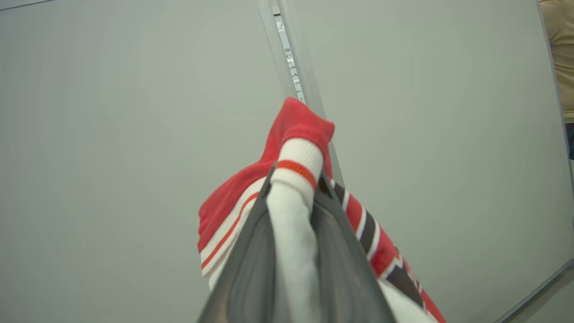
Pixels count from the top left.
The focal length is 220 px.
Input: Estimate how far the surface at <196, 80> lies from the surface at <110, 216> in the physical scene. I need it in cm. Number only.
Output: 32.3
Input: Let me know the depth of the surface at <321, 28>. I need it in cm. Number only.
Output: 45.0
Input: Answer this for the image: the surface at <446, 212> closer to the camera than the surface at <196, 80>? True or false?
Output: False
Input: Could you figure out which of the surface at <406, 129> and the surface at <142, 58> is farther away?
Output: surface at <406, 129>
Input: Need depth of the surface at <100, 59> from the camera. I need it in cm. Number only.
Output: 41.2
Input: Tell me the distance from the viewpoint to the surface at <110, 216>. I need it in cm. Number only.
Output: 42.0
